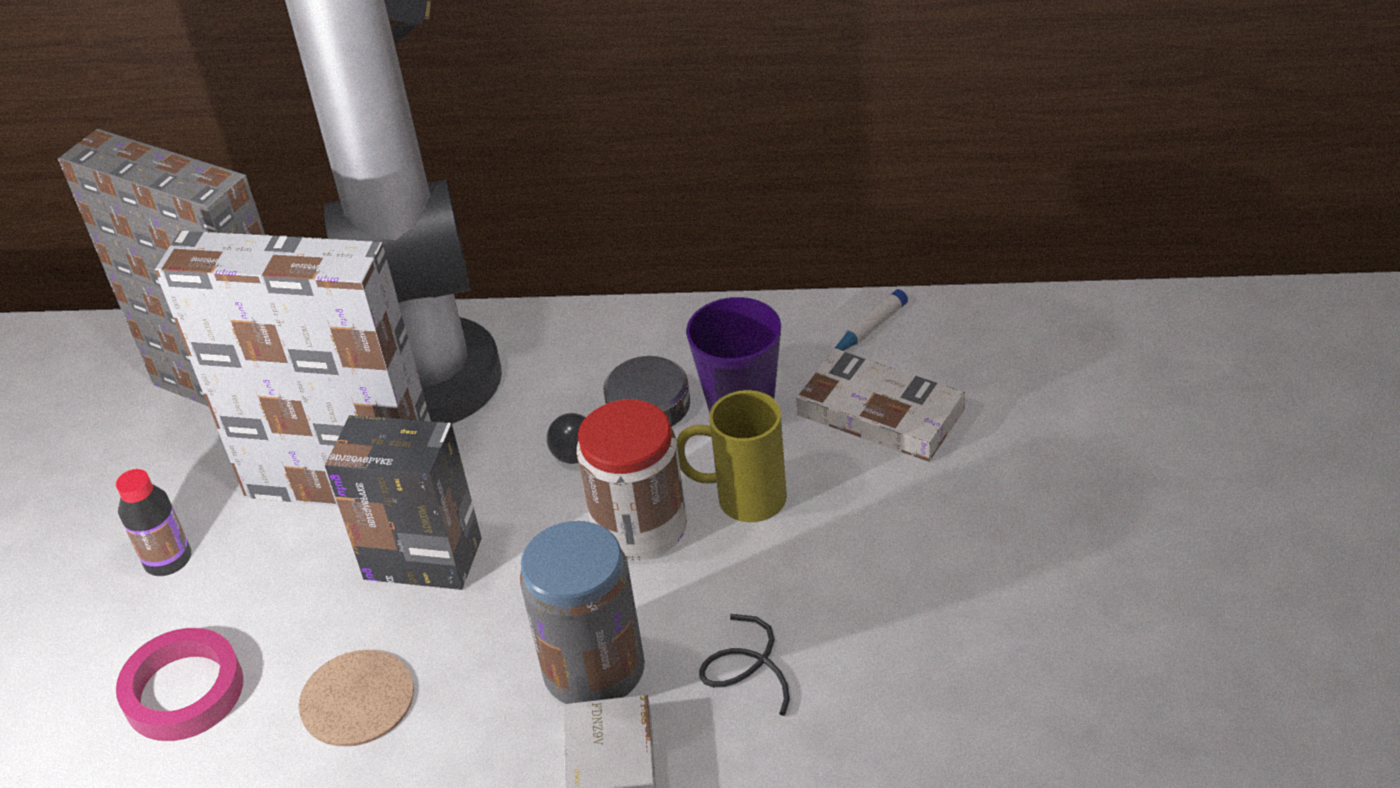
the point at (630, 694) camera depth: 4.8 ft
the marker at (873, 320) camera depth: 5.8 ft
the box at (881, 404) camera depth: 5.5 ft
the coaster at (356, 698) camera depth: 4.9 ft
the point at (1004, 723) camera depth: 4.7 ft
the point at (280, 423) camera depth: 5.2 ft
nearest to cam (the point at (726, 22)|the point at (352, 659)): the point at (352, 659)
